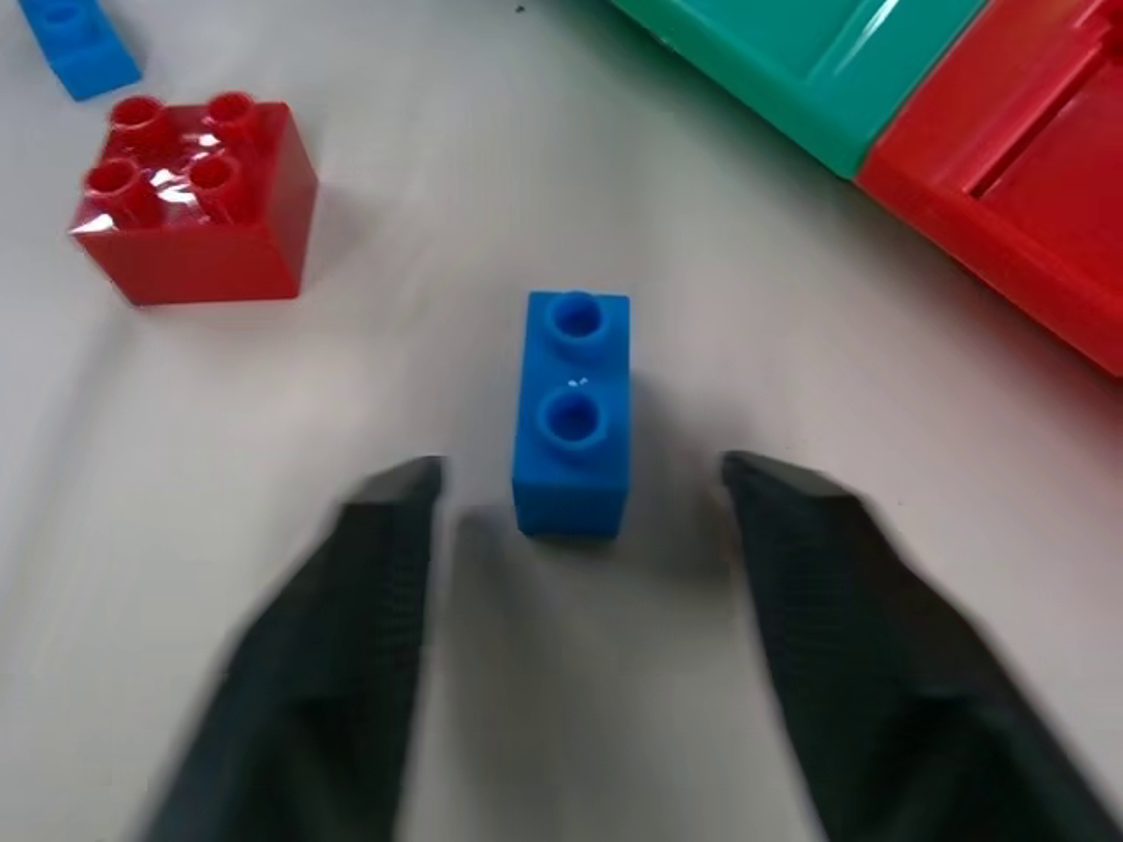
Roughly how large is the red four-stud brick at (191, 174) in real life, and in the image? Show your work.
Physical span ≈ 3.7 cm
Edge pixels: (189, 104), (197, 302)
Span in pixels = √((197 − 189)² + (302 − 104)²) = 198 px
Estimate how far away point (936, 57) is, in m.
0.110
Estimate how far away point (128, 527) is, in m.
0.113
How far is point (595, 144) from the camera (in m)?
0.151
